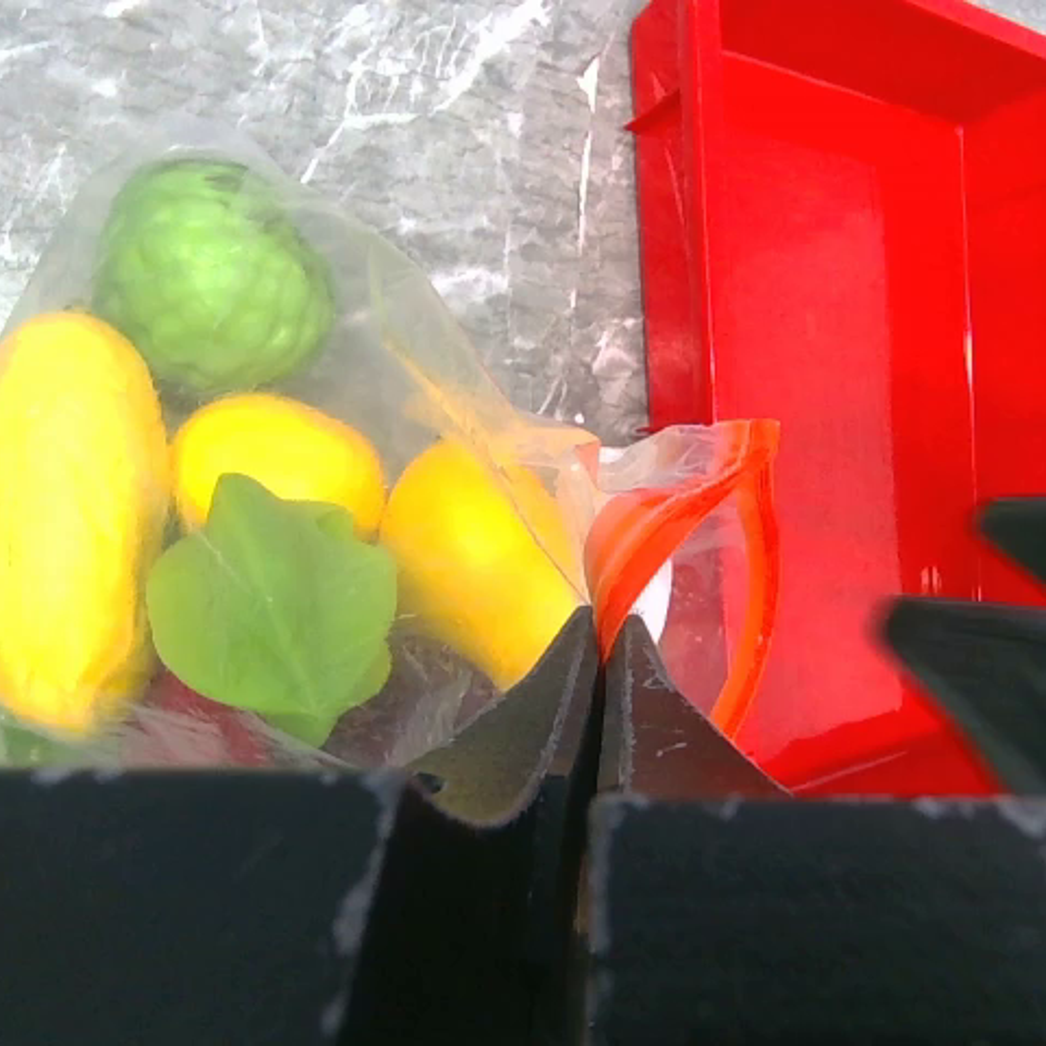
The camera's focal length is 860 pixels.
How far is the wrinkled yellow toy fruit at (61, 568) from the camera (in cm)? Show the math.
Actual span ≈ 12.3 cm
Edges: (52, 727), (76, 314)
Apparent span = √((76 - 52)² + (727 - 314)²) = 414 px
Distance = focal length · actual span / apparent span = 860 · 12.3 / 414 = 25.6 cm
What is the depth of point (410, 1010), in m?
0.04
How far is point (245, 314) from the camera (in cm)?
28.3
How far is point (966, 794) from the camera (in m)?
0.47
